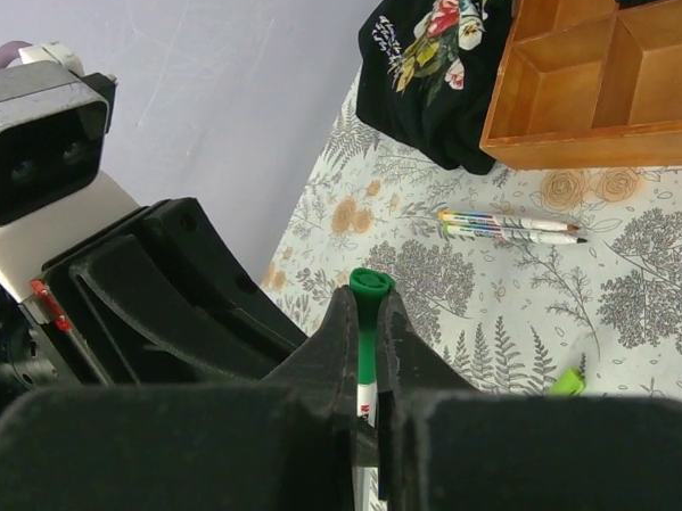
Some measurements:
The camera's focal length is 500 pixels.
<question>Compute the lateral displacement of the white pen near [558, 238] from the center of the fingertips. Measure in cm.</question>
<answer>right by 13.3cm</answer>
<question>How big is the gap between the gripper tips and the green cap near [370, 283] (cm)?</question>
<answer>1.0cm</answer>
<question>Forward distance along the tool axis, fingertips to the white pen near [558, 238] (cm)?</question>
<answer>14.7cm</answer>
